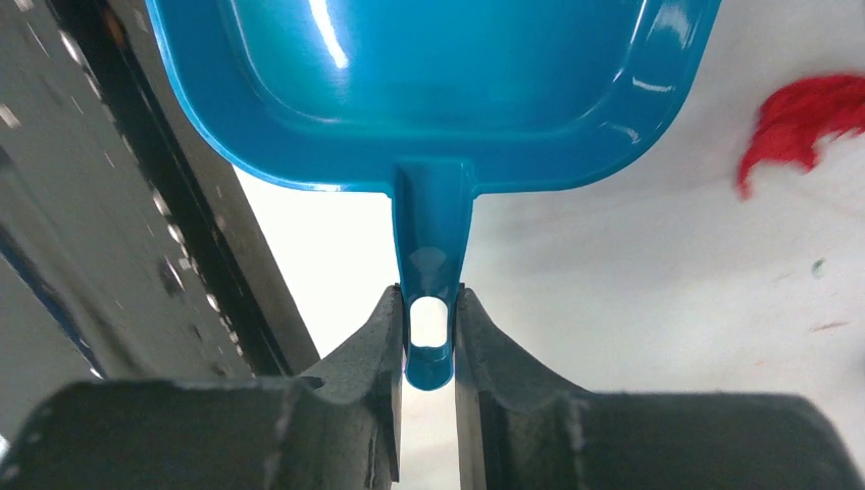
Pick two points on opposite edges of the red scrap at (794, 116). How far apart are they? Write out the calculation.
Actual size ≈ 3.2 cm
Edges: (782, 88), (815, 165)
Apparent size = √((815 - 782)² + (165 - 88)²) = 84 px
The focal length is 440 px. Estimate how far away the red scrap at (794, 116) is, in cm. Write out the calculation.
Distance = focal length × actual size / apparent size = 440 × 3.2 / 84 = 16.8 cm
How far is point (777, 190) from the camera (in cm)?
19.5
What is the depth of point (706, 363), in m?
0.24
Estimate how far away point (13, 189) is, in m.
0.15
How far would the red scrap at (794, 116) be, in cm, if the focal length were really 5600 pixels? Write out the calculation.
Distance = focal length × actual size / apparent size = 5600 × 3.2 / 84 = 213.3 cm
